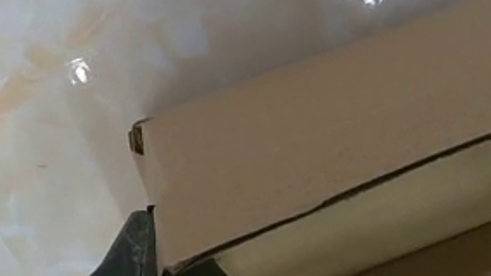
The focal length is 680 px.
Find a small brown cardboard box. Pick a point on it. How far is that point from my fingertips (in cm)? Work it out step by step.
Where the fingertips would meet: pixel (165, 229), depth ≈ 14.9 cm
Small brown cardboard box: pixel (450, 175), depth ≈ 23.6 cm
Ahead = object depth − fingertip depth = 23.6 − 14.9 = 8.7 cm
Right of the fingertips ≈ 10.0 cm
Down from the fingertips ≈ -0.8 cm
Straight-line distance = √(ahead² + right² + down²) = √(8.7² + 10.0² + (-0.8)²) = 13.3 cm
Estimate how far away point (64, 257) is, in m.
0.239
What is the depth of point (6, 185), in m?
0.234
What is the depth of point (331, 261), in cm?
24.0
